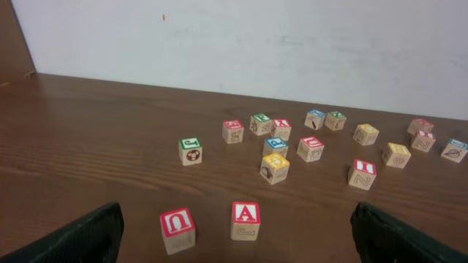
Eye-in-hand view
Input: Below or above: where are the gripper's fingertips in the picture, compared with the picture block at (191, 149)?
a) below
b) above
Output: a) below
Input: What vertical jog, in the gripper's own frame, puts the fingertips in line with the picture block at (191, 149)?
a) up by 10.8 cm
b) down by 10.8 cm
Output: b) down by 10.8 cm
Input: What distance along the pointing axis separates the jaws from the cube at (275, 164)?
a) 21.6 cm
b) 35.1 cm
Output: a) 21.6 cm
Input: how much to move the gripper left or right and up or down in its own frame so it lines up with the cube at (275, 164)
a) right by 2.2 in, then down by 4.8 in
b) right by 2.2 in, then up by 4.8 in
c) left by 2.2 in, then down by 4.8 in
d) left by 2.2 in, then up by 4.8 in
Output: a) right by 2.2 in, then down by 4.8 in
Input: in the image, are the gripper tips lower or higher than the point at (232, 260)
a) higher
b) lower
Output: a) higher
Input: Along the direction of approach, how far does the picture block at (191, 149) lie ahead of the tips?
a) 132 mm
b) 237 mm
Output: b) 237 mm
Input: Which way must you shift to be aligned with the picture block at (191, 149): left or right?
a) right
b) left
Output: b) left
